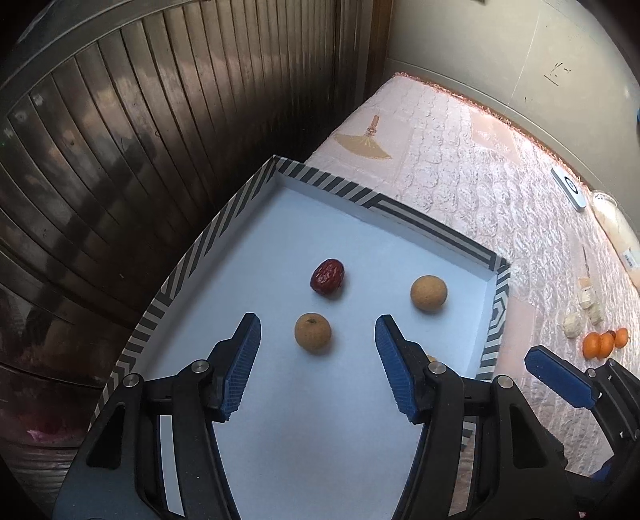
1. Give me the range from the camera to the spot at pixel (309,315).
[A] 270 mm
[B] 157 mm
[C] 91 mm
[B]
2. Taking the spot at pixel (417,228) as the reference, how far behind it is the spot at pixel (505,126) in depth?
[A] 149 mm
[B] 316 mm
[A]
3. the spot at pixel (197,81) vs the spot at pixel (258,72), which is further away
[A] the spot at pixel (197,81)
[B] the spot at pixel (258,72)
[B]
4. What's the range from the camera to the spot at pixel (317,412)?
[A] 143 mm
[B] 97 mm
[A]
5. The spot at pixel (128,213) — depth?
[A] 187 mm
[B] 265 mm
[A]
